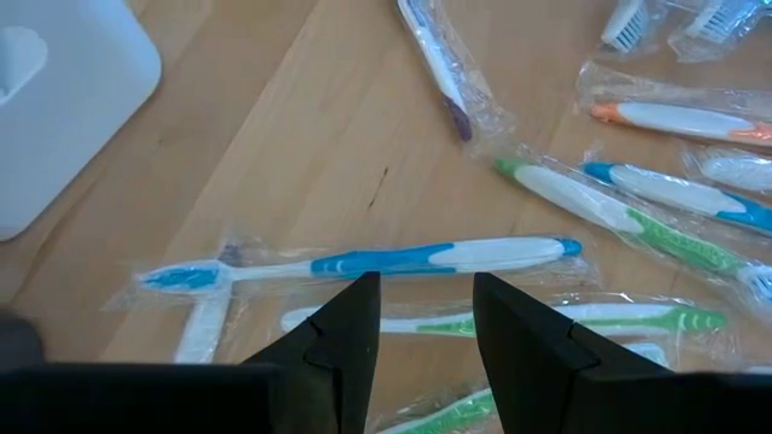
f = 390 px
The gripper-frame move from the fingertips to the green-and-white toothbrush @ 574,197 is 0.072 m right, 0.006 m up and 0.071 m forward.
